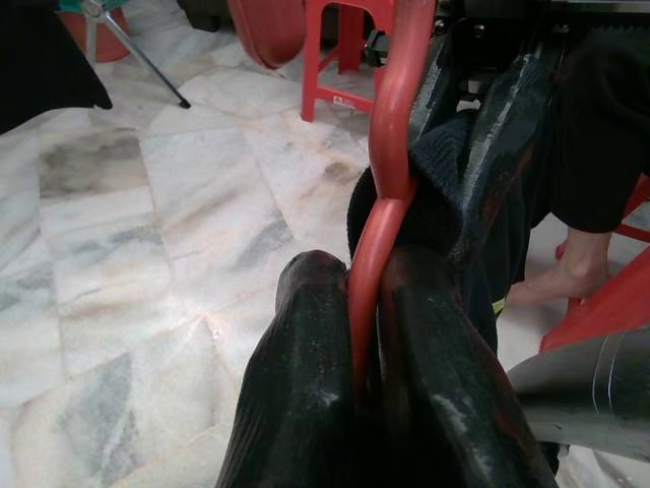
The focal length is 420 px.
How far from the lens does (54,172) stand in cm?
122.6

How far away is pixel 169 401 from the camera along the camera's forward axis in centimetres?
83.0

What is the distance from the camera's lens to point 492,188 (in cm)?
9.5

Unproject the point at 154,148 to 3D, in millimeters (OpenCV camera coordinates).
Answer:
(-549, -288, 1273)

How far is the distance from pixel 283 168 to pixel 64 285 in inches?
25.47

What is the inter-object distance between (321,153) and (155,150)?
0.517 m

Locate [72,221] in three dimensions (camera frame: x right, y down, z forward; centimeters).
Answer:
(-70.9, -5.5, 111.5)

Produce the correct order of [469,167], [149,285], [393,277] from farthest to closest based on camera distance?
[149,285], [469,167], [393,277]

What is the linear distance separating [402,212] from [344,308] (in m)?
0.025

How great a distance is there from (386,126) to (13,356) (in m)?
1.124

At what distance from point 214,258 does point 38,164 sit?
2.320ft

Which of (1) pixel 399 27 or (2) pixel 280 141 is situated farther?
(2) pixel 280 141

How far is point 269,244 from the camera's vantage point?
41.34 inches

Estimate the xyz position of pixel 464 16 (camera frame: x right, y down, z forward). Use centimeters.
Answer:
(4.2, -7.1, 12.8)

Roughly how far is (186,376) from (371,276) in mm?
887

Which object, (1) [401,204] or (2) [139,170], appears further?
(2) [139,170]

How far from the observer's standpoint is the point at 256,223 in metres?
1.091

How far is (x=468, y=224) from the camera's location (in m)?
0.090

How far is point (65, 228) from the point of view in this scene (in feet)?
3.614

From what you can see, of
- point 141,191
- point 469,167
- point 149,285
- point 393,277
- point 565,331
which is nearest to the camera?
point 393,277

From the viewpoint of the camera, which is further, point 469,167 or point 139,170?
point 139,170

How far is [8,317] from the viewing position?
3.124 feet

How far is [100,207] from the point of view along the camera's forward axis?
1.138m
